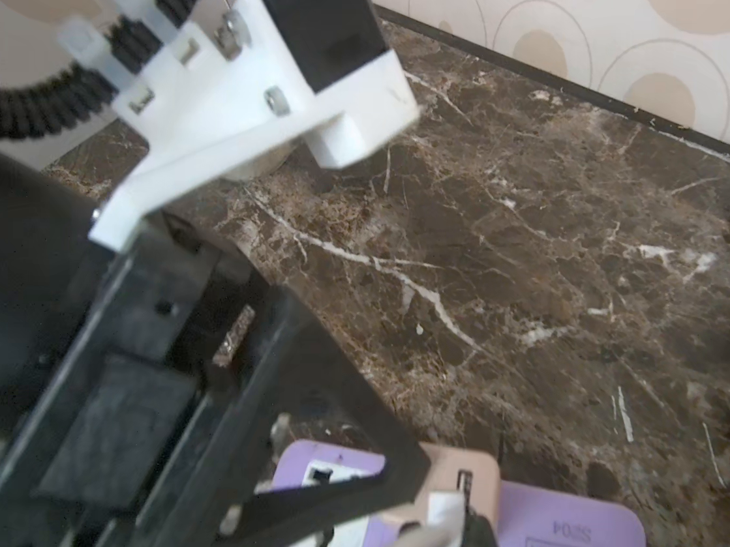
Quick one: depth of pixel 549,366 in cm? Digits only.
22.5
Checking: how far is pixel 729,287 from pixel 408,147 in cm? Digits only.
23.4
In this image, which is closer: pixel 688,468 or pixel 507,345?
pixel 688,468
What distance separates pixel 549,366 from pixel 535,512 in cm? Digits only.
8.0
